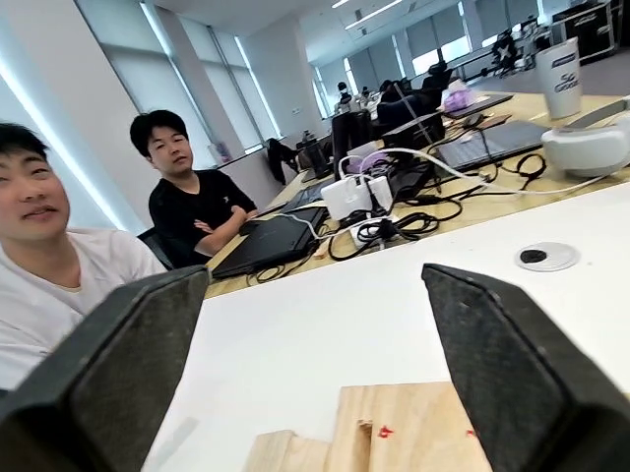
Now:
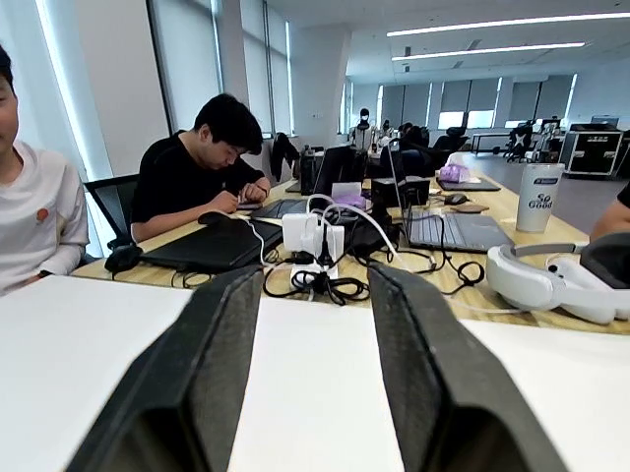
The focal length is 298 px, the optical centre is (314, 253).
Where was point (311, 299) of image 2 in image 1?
[383, 247]
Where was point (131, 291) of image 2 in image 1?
[216, 302]
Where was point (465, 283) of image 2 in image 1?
[529, 178]
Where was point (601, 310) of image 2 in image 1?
out of view
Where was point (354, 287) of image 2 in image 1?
[421, 222]
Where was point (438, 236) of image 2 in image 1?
[477, 153]
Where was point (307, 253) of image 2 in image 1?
[359, 210]
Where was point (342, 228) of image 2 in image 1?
[383, 177]
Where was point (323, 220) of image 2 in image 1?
[362, 177]
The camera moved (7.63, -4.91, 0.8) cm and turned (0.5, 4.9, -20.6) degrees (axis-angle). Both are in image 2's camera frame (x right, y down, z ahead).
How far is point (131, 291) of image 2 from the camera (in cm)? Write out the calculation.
Match in image 1: (216, 302)
Lens distortion: small
Corrected for the turn = (216, 302) rotated by (-0.5, -4.9, 20.6) degrees = (175, 263)
Disparity in x = 175 - 131 = 44 px
Pixels from centre = 175 - 314 = -139 px
Depth = (focal length × move right - pixels from centre × move ahead) / disparity = (298 × 7.63 - (-139) × 0.8) / 44 = (2273.74 - (-111.2)) / 44 = 2384.94 / 44 = 54.2 cm
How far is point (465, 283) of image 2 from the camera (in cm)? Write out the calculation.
Match in image 1: (529, 178)
Lens distortion: small
Corrected for the turn = (529, 178) rotated by (-0.5, -4.9, 20.6) degrees = (504, 256)
Disparity in x = 504 - 465 = 39 px
Pixels from centre = 504 - 314 = 190 px
Depth = (focal length × move right - pixels from centre × move ahead) / disparity = (298 × 7.63 - 190 × 0.8) / 39 = (2273.74 - 152) / 39 = 2121.74 / 39 = 54.4 cm
